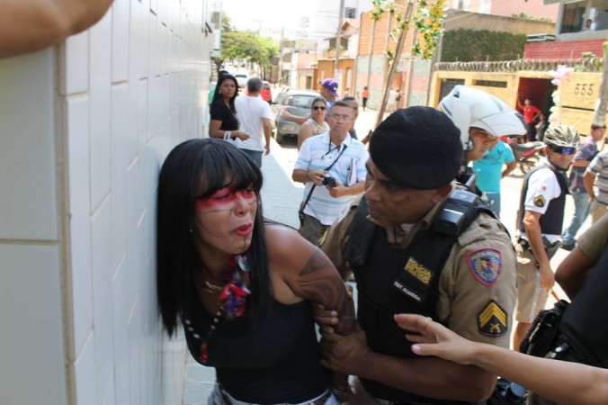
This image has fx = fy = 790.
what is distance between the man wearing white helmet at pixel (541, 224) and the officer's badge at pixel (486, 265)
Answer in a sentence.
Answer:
The distance separating the man wearing white helmet at pixel (541, 224) and the officer's badge at pixel (486, 265) is roughly 2.02 meters.
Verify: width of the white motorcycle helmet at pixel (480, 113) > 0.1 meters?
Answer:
Yes.
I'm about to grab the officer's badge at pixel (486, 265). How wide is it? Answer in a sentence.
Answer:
The span of the officer's badge at pixel (486, 265) from edge to edge is 0.09 meters.
